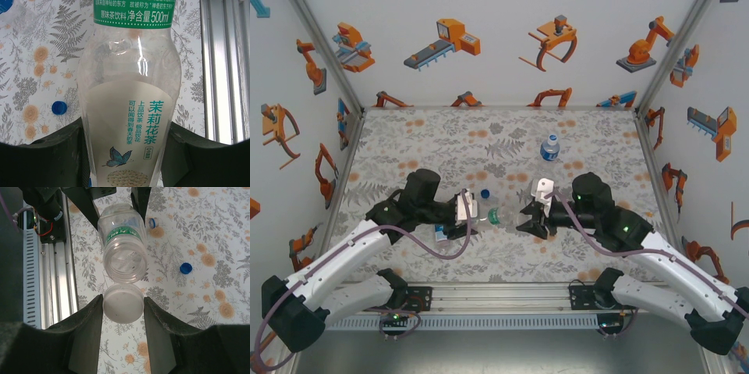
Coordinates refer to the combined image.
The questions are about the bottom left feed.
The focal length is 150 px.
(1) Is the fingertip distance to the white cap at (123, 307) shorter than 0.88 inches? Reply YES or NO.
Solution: YES
